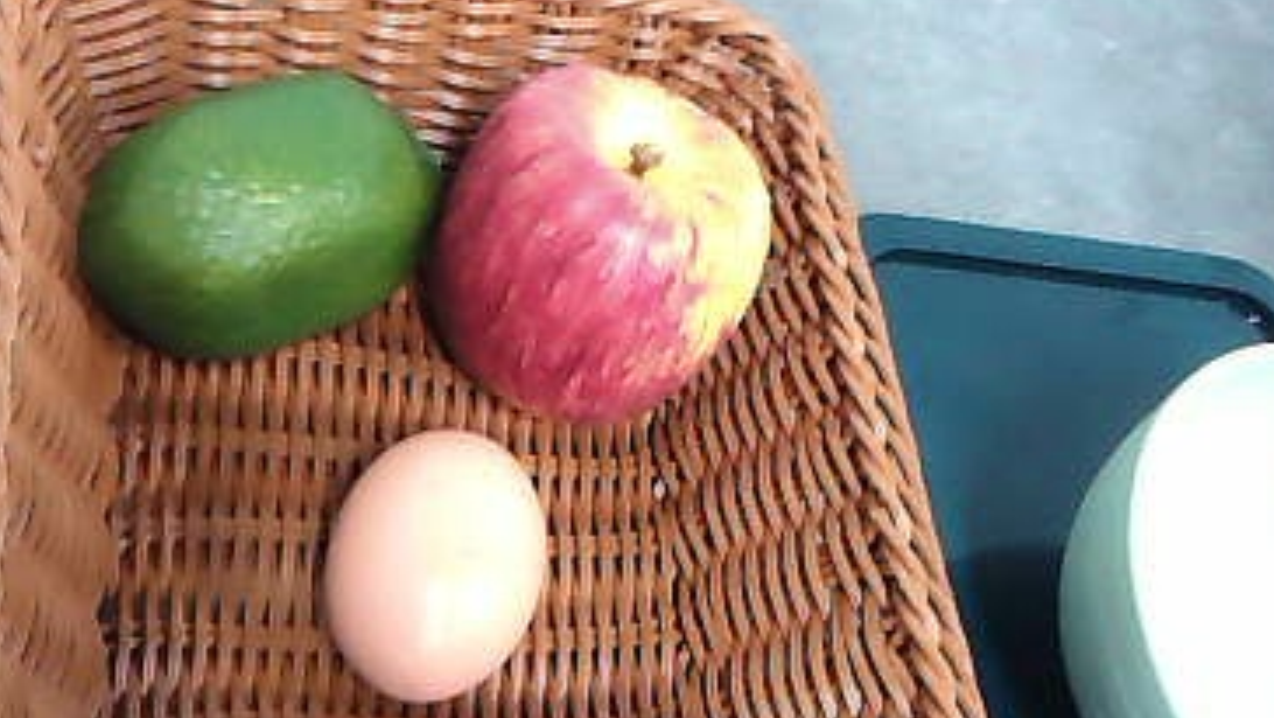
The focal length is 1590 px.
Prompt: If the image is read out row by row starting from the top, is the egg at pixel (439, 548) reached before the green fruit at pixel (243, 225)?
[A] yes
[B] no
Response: B

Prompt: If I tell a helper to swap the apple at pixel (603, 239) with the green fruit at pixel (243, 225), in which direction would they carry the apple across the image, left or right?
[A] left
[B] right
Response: A

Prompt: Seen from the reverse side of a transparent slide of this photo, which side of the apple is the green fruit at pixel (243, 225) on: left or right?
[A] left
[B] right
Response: B

